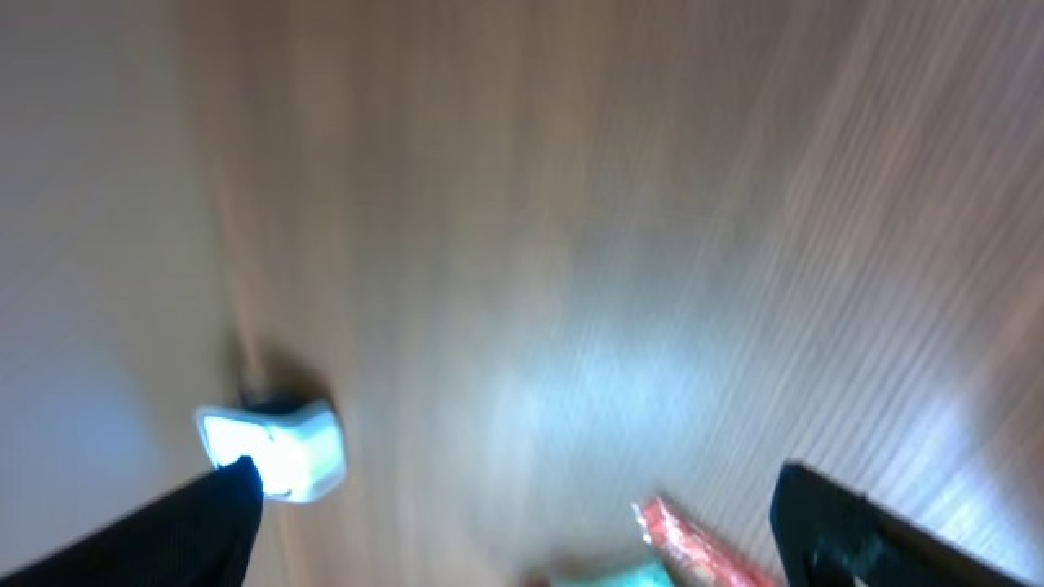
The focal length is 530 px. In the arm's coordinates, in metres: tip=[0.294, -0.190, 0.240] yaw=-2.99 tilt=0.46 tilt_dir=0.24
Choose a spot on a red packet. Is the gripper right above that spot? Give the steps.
Red packet: pixel (682, 543)
Spot straight below the gripper: (719, 175)
Offset right in the image ≈ 0.024 m, ignoring height (the point only appears left of the landing spot because of the viewpoint)
Offset up in the image ≈ -0.295 m
Image right, in the arm's axes = (cos(yaw), sin(yaw)) = (cos(-2.99), sin(-2.99)) = (-0.989, -0.151)
Image up, in the arm's axes = (-sin(yaw), cos(yaw)) = (0.151, -0.989)
Move = offset right * image right + offset up * image up = 0.024 * (-0.989, -0.151) + (-0.295) * (0.151, -0.989) = (-0.068, 0.288) m
New position = tip + move = (0.294, -0.190) + (-0.068, 0.288) = (0.226, 0.098) m
Distance to move = sqrt((-0.068)^2 + 0.288^2) = 0.296 m
Lined up (within 0.02 m)? 0.296 >= 0.02, so no
